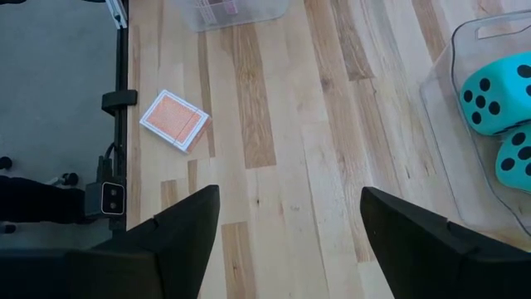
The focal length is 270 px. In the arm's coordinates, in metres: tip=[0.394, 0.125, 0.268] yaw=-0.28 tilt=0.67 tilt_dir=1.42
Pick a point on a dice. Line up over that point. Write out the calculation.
Dice: pixel (494, 96)
Spot straight below the gripper: (293, 225)
Offset right in the picture ≈ 0.250 m
Offset up in the picture ≈ 0.147 m
Picture right, in the arm's axes = (cos(yaw), sin(yaw)) = (cos(-0.28), sin(-0.28)) = (0.961, -0.276)
Picture up, in the arm's axes = (-sin(yaw), cos(yaw)) = (0.276, 0.961)
Move = offset right × picture right + offset up × picture up = 0.250 × (0.961, -0.276) + 0.147 × (0.276, 0.961) = (0.281, 0.072) m
New position = tip + move = (0.394, 0.125) + (0.281, 0.072) = (0.675, 0.197) m
Distance to move = √(0.281² + 0.072²) = 0.290 m
Lined up to begin with (within 0.02 m)? 0.290 ≥ 0.02, so no
